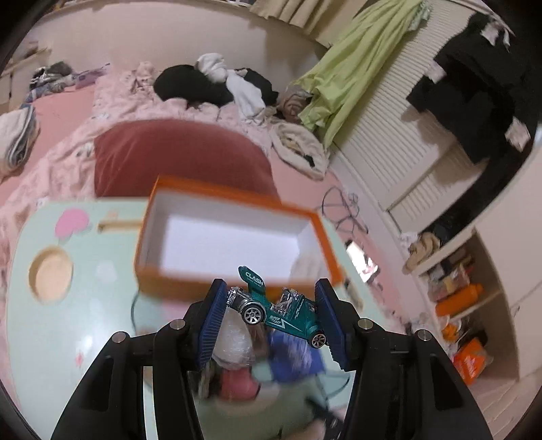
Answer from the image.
Where in the image can you see an orange box? column 234, row 237
Checking: how far is the point at column 347, row 125 from my camera right now, in inches? 37.8 inches.
